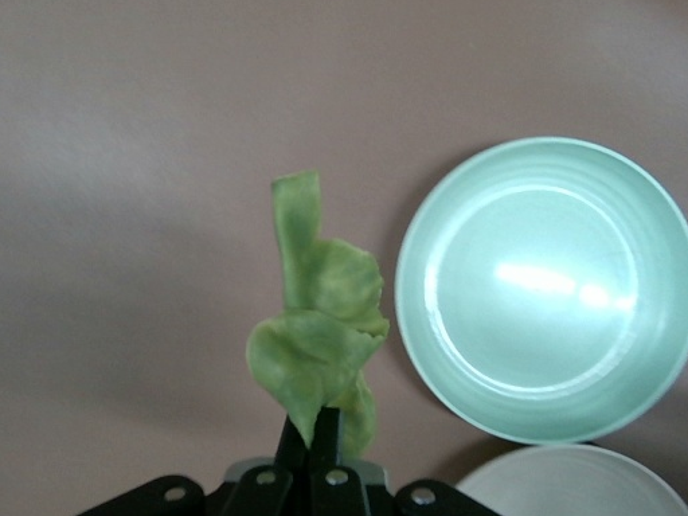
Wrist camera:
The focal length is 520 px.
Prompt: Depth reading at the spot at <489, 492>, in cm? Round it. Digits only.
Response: 35

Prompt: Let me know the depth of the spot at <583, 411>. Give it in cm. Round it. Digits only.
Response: 35

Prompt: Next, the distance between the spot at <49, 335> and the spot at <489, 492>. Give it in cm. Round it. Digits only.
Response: 32

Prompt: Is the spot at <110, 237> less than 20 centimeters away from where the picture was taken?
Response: no

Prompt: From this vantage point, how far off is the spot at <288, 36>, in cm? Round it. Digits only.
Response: 35

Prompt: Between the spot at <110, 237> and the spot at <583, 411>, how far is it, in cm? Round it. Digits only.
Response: 34

